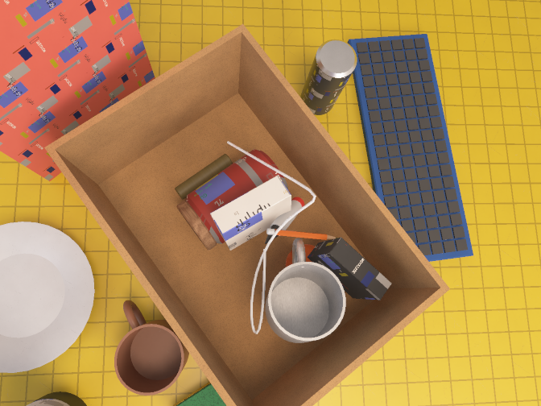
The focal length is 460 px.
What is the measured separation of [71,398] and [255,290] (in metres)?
0.270

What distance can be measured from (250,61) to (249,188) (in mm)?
157

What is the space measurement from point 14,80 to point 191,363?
0.403m

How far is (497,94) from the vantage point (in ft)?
2.422

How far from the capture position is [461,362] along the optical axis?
25.68 inches

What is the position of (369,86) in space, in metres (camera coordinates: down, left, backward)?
(-0.179, -0.152, -0.704)

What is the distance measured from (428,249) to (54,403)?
52.7cm

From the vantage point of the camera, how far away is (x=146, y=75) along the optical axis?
2.005ft

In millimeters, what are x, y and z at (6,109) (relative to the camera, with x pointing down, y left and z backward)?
(-93, 264, -460)

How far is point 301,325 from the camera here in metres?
0.574

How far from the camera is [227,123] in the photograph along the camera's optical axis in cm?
68.4

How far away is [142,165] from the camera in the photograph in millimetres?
660

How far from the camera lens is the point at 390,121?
2.286 feet

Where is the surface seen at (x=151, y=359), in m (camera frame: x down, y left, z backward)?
(0.209, 0.158, -0.611)

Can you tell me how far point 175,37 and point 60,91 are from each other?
25.7 centimetres

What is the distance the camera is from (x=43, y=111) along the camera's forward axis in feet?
1.665

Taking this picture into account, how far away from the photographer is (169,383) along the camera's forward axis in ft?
1.763

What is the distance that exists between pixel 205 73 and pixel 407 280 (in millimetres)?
359
